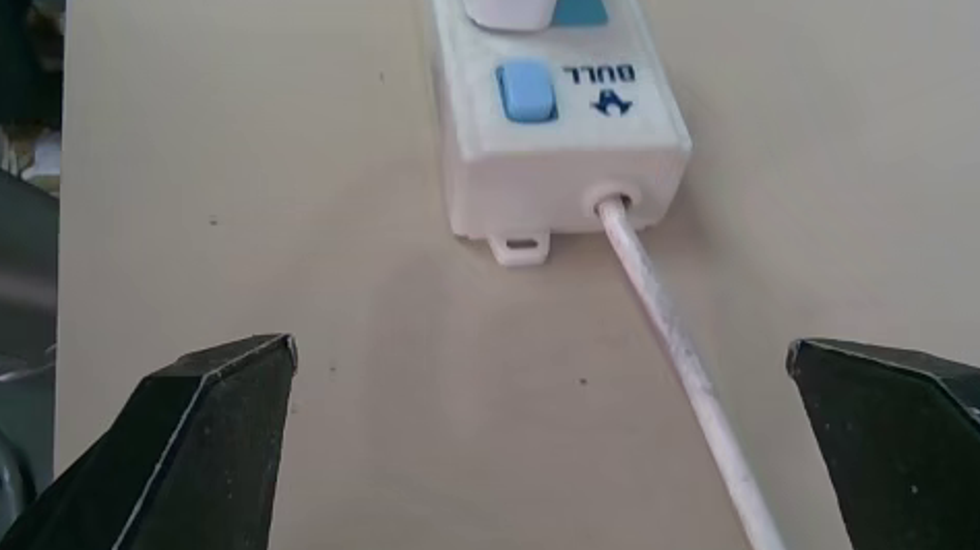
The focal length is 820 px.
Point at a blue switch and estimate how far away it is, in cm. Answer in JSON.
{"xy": [528, 98], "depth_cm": 18.8}
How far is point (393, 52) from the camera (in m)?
0.259
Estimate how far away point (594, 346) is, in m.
0.208
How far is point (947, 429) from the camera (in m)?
0.073
